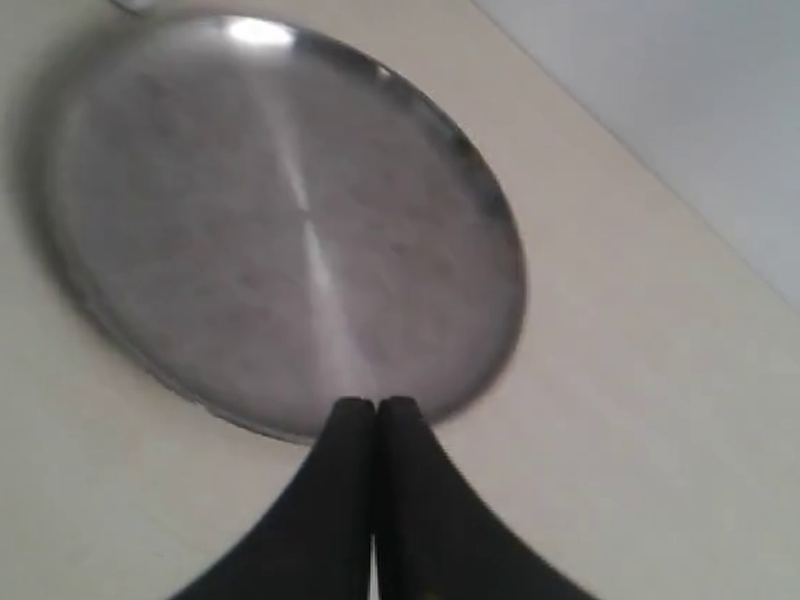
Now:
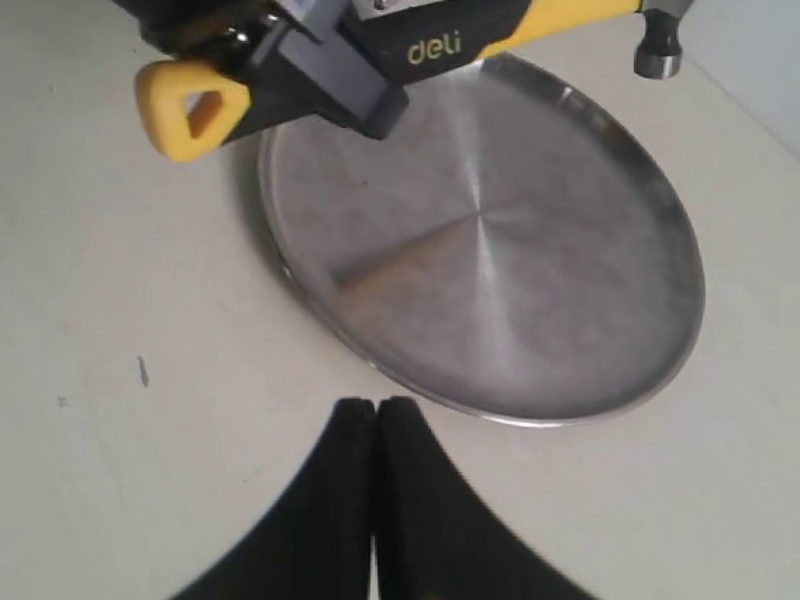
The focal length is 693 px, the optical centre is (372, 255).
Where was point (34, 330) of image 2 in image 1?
out of view
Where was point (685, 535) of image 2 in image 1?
[530, 526]
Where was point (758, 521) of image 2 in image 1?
[593, 497]
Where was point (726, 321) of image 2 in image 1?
[550, 300]
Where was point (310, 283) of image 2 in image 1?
[117, 321]
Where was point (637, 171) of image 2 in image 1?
[459, 156]
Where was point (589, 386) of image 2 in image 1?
[431, 391]
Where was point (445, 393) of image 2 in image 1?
[285, 426]
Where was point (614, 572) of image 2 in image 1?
hidden
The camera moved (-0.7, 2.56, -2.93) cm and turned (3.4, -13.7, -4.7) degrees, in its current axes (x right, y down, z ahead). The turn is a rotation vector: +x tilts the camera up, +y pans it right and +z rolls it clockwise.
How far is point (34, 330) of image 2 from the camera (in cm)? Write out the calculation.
Match in image 1: out of view, so can't triangulate
Depth ~ 29.0 cm
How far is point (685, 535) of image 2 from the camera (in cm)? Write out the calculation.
Match in image 1: (530, 526)
Lens distortion: small
With the camera's turn undone = (530, 526) rotated by (-3.4, 13.7, 4.7) degrees = (697, 622)
Shift in y = 622 - 535 = 87 px
Pixels from centre = 622 - 255 = 367 px
Depth = (focal length * move down - pixels from centre * move ahead) / shift = (693 * 2.56 - 367 * (-2.93)) / 87 = (1774.08 - (-1075.31)) / 87 = 2849.39 / 87 = 32.8 cm
